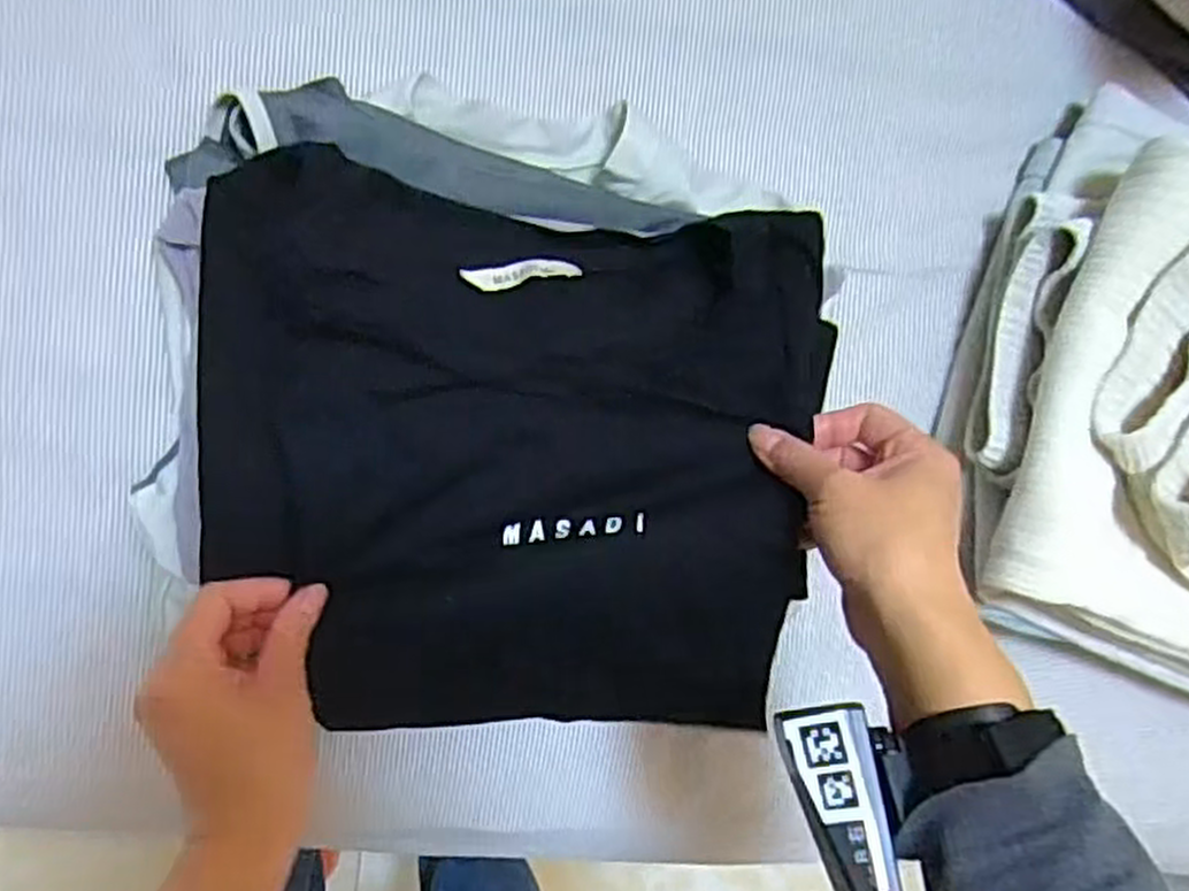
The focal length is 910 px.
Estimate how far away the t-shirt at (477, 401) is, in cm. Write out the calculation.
Edges: (196, 405), (822, 405)
Real span ≈ 29.6 cm
Span in pixels = 822 - 196 = 626 px
Depth = focal length × real span / span in pixels = 910 × 29.6 / 626 = 43.0 cm
